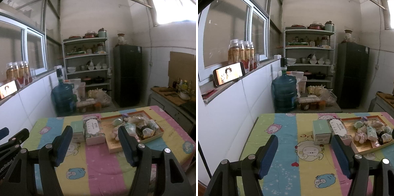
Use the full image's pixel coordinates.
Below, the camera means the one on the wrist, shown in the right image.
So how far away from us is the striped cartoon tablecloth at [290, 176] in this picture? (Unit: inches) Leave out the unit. 11.4
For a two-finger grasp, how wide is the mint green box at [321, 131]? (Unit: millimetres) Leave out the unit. 75
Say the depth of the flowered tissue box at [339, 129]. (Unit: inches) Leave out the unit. 16.1
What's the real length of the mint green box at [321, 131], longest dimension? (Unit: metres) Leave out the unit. 0.108
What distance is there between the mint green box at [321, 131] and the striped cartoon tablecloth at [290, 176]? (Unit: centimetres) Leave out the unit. 21.0
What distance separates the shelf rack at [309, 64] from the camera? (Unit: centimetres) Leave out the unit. 183.7
